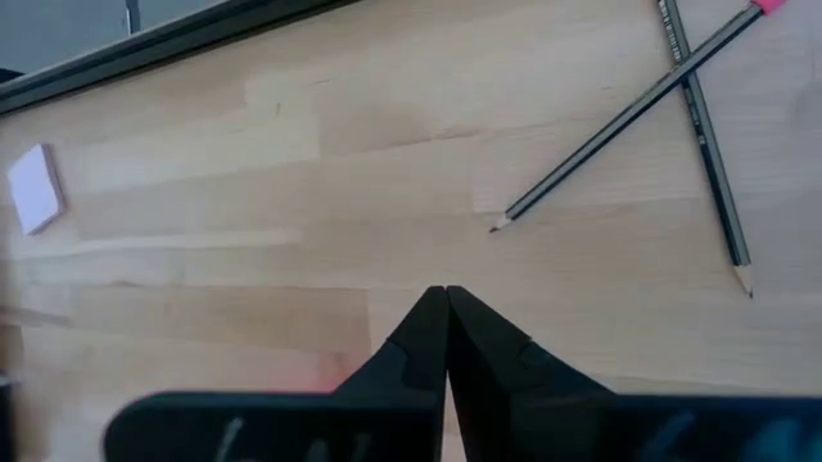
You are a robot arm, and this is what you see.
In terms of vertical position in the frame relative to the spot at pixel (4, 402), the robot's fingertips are further up.
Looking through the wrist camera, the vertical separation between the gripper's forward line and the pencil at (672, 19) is 81 mm up.
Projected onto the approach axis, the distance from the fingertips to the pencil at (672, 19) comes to 127 mm.
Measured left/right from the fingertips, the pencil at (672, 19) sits 117 mm right.
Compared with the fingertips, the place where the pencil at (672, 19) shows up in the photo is higher.
